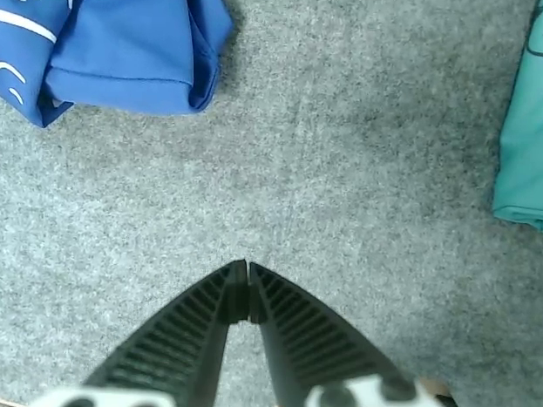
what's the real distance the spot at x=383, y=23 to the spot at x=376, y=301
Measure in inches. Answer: Approximately 6.3 inches
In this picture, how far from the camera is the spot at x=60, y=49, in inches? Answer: Approximately 7.6 inches
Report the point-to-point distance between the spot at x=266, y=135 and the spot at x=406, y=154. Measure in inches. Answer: Approximately 3.3 inches
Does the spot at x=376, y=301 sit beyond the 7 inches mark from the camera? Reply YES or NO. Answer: YES
